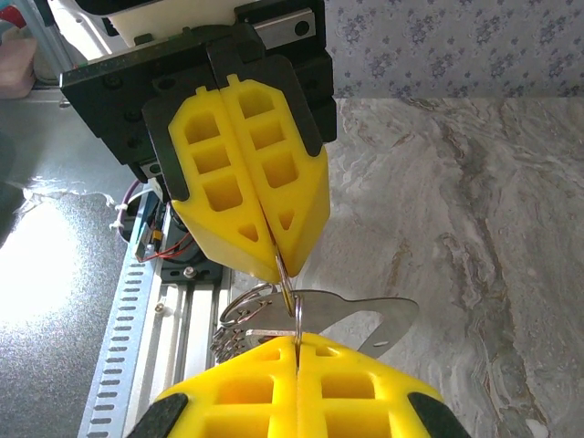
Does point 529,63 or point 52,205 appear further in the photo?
point 529,63

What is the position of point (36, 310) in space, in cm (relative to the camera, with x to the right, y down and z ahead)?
(-28.2, 10.0, 38.6)

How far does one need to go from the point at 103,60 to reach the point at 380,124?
1.721 feet

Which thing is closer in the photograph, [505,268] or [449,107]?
[505,268]

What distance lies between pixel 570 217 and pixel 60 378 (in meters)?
0.644

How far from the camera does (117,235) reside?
44.7 cm

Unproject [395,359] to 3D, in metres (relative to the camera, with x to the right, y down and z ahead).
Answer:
(0.105, 0.144, 0.365)

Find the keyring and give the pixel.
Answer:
[288,287]

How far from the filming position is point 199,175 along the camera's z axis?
10.9cm

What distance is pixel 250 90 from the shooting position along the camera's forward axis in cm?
11.7

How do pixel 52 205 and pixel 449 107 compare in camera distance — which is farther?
pixel 449 107

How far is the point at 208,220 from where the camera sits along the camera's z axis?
106 mm

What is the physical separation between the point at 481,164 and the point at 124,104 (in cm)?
54.3

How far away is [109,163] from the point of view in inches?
20.37

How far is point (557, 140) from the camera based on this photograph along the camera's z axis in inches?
22.94

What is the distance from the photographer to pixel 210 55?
123 mm

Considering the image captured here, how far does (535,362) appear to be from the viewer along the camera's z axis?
36.5cm

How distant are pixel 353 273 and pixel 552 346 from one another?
222mm
